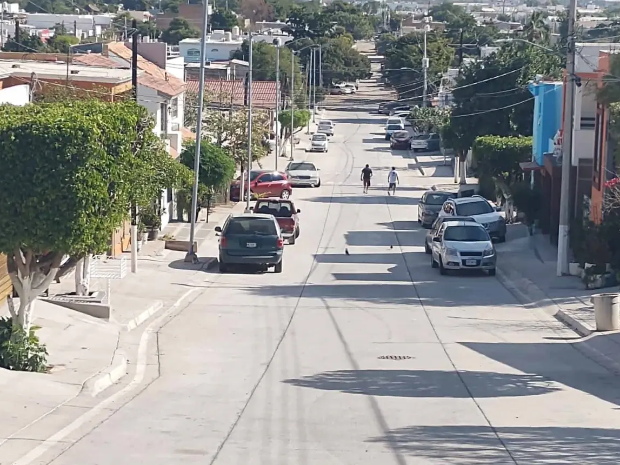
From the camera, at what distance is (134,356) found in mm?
18644

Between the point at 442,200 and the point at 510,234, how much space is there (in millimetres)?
4775

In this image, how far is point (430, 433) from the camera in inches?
503

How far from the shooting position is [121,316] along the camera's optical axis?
22373 mm

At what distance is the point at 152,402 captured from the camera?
14.6 meters

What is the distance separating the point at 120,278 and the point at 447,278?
1055cm

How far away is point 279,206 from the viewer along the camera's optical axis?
39.3 meters

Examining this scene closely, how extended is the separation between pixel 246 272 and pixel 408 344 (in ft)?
41.9

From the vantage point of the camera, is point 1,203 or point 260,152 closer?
point 1,203

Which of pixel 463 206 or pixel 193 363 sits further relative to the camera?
pixel 463 206

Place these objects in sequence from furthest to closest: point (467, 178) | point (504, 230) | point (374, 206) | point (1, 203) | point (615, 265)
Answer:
point (467, 178) → point (374, 206) → point (504, 230) → point (615, 265) → point (1, 203)

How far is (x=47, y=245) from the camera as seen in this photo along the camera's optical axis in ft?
50.4

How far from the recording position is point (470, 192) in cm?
5020

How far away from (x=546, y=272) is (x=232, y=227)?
903 centimetres

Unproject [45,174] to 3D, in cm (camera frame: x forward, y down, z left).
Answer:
(1500, -78, 357)

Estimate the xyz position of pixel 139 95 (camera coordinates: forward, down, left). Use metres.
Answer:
(40.26, -4.95, 6.17)

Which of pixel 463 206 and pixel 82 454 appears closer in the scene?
pixel 82 454

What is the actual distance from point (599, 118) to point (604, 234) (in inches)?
234

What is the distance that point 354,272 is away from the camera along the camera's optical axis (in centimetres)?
3289

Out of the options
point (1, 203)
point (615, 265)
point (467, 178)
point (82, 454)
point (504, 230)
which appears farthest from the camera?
point (467, 178)

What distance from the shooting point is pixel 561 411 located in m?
14.3

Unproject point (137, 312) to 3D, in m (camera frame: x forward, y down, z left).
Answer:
(22.98, 1.66, 3.58)

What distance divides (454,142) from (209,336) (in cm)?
3738
